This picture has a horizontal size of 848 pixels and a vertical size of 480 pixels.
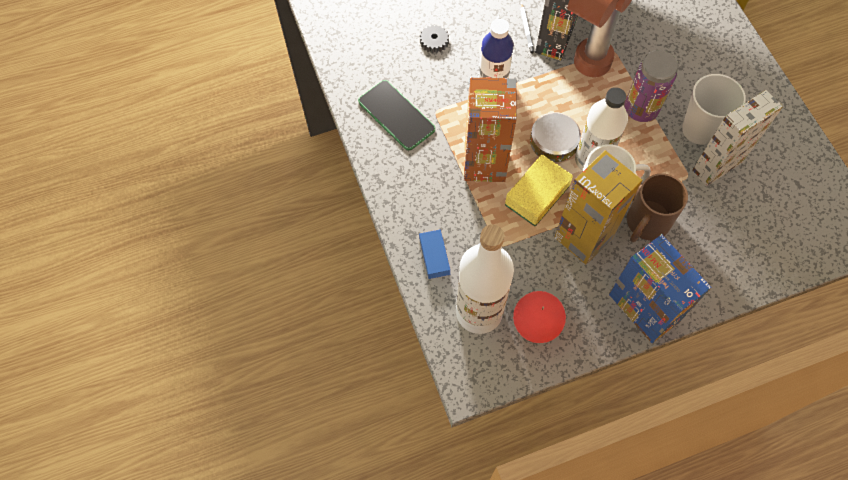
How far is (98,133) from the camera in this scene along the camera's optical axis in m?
2.398

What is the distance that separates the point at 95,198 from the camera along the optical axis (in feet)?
7.582

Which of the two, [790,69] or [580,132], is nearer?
[580,132]

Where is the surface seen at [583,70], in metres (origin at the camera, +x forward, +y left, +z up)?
(1.464, -0.290, 0.308)

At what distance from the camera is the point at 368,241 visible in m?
2.250

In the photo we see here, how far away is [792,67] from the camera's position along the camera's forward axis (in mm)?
2475

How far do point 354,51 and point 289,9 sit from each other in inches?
17.95

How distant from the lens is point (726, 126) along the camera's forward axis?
1251 millimetres

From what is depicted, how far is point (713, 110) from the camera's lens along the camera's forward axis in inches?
55.77

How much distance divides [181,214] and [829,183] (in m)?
1.655

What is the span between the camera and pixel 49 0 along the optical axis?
2601 mm

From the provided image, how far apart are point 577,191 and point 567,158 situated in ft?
0.772

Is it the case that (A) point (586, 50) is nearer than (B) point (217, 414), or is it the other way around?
(A) point (586, 50)

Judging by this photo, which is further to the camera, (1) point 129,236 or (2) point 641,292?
(1) point 129,236

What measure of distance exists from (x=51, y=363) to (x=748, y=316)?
1852 mm

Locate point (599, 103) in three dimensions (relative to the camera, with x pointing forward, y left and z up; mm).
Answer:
(1265, -276, 215)

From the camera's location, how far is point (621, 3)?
1286 mm
